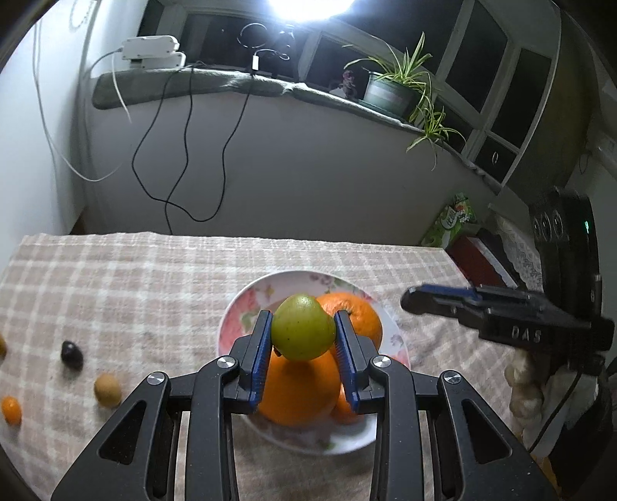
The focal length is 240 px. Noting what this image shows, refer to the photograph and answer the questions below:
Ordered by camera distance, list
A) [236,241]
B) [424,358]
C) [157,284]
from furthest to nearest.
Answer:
[236,241], [424,358], [157,284]

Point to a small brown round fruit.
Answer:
[107, 389]

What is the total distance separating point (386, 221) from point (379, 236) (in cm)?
6.6

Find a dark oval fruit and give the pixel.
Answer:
(72, 355)

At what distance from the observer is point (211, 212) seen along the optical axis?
21.98 inches

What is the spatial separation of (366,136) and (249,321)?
534 millimetres

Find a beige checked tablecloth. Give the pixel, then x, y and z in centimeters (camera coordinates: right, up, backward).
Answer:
[135, 285], at (-17.6, -3.1, -20.1)

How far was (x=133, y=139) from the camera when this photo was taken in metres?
0.350

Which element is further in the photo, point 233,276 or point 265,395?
point 233,276

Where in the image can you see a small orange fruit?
[10,409]

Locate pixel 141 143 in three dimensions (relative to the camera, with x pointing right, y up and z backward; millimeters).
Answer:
(-334, 233, -362)

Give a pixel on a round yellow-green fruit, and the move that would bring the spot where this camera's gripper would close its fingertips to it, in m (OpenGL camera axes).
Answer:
[303, 326], offset (0.000, 0.004, 0.029)

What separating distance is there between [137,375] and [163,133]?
0.436 metres

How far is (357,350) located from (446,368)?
24.7cm

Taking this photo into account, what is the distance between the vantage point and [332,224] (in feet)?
2.361

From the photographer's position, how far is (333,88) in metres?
1.006

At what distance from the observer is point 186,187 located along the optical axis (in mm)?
475

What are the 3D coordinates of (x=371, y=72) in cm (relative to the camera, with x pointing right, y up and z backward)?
(19.2, 52.2, -50.3)

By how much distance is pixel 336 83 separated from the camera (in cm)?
100.9

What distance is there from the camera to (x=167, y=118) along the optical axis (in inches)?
13.76

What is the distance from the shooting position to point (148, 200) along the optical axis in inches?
17.84

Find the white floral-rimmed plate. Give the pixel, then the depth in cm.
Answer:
(235, 320), 18.8 cm

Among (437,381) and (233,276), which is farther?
(233,276)
